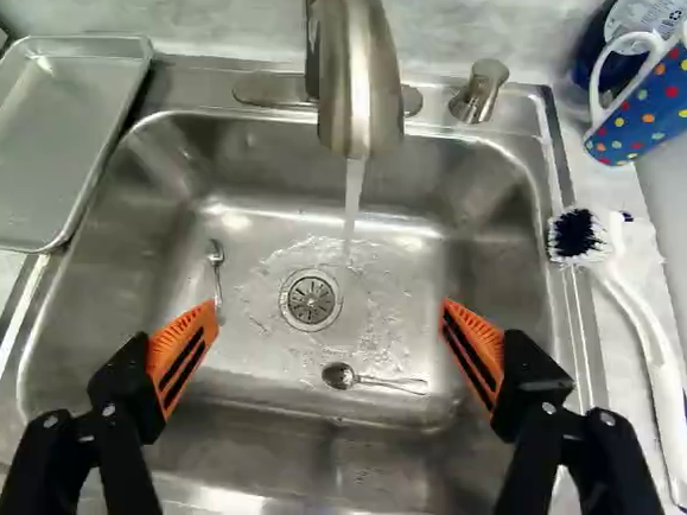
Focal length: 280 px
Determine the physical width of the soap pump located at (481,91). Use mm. 41
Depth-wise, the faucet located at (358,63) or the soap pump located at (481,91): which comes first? faucet
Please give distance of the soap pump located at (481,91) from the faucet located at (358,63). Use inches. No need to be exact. 11
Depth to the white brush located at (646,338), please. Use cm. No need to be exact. 27
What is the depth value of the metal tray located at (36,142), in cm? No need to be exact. 37
